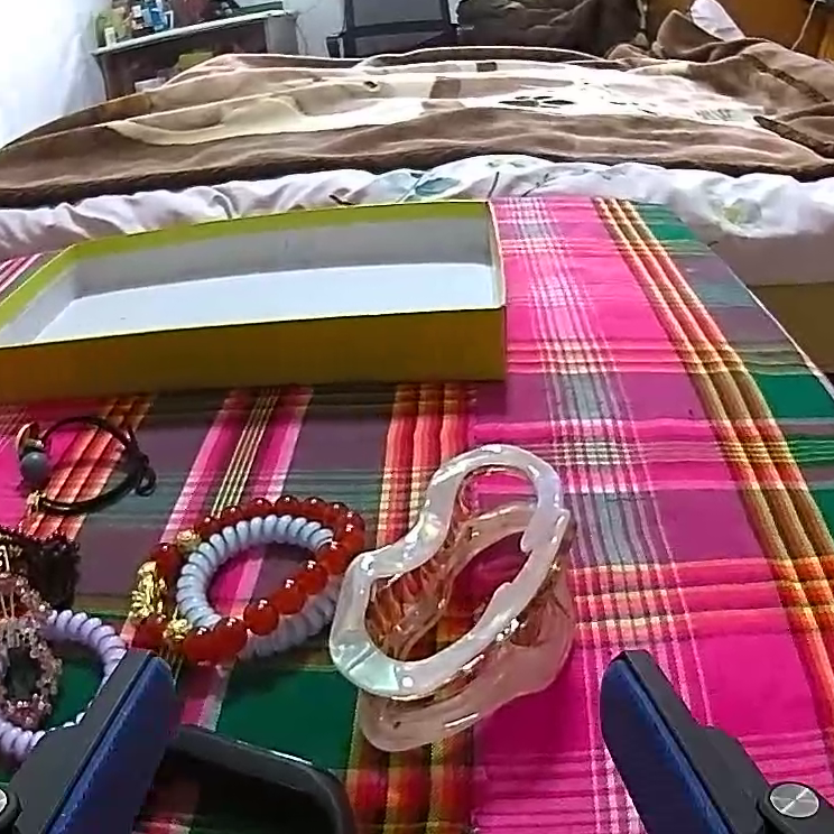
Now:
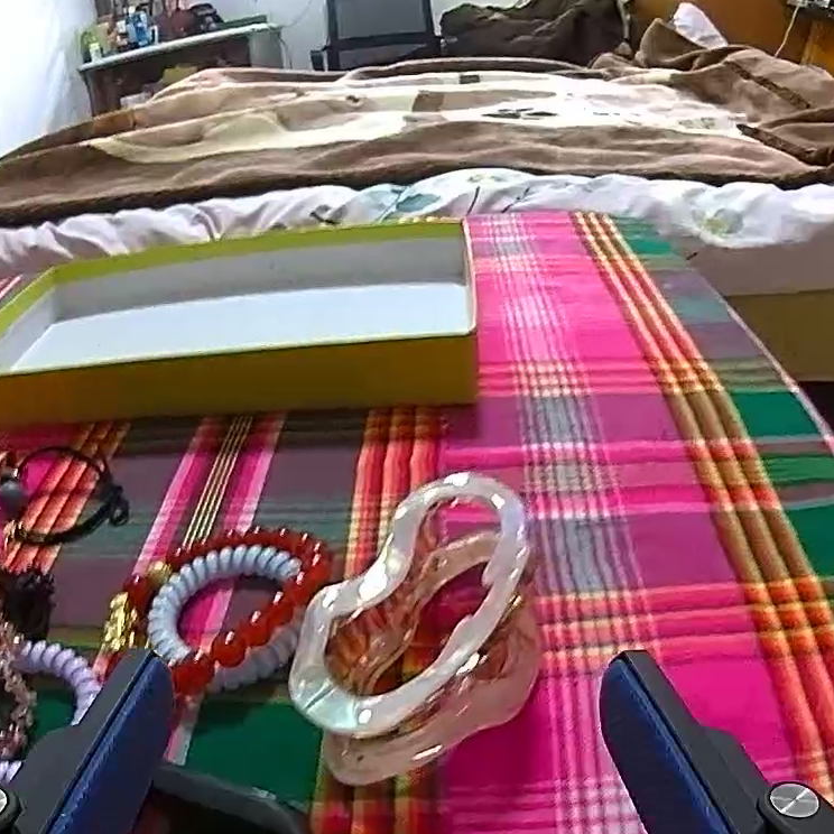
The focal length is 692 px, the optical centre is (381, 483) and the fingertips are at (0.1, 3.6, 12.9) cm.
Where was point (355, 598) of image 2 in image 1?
[395, 561]
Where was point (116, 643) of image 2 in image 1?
[144, 611]
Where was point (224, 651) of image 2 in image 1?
[257, 619]
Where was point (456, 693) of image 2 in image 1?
[494, 659]
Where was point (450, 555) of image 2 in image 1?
[483, 526]
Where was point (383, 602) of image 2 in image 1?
[420, 568]
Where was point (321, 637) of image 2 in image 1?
[361, 599]
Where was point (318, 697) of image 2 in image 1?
[359, 660]
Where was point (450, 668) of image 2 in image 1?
[488, 634]
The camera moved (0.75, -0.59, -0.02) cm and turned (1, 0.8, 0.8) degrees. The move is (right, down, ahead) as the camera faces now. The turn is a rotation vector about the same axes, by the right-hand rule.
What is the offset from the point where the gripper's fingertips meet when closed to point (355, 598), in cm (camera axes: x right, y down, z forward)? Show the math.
In image 1: (395, 561)
Lens distortion: small
Without the rotation = (395, 561) rotated by (-1, -0.8, -0.8) degrees = (387, 573)
Parallax in x = 387 - 355 = 32 px
Pixels from centre = 387 - 381 = 6 px
Depth = (focal length * move right - pixels from centre * move ahead) / parallax = (692 * 0.75 - 6 * (-0.02)) / 32 = (519 - (-0.12)) / 32 = 519.12 / 32 = 16.2 cm
Right of the camera = (x - centre x) * depth / focal length = (355 - 381) * 16.2 / 692 = -0.6 cm
Down from the camera = (y - centre y) * depth / focal length = (598 - 483) * 16.2 / 692 = 2.7 cm
Offset = (right, down, depth) - fingertips = (-0.6, 2.7, 16.2) - (0.1, 3.6, 12.9) = (-0.7, -0.9, 3.3) cm
Would the fingertips close on that exact spot? no
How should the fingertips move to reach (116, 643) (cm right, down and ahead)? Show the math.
In image 1: (144, 611)
Lens distortion: too large to triangulate
Depth by eye: about 19.7 cm
Right of the camera: about -8.2 cm
Down from the camera: about 4.9 cm
Offset = (right, down, depth) - fingertips = (-8.2, 4.9, 19.7) - (0.1, 3.6, 12.9) = (-8.3, 1.3, 6.8) cm
Would the fingertips close on that exact spot? no
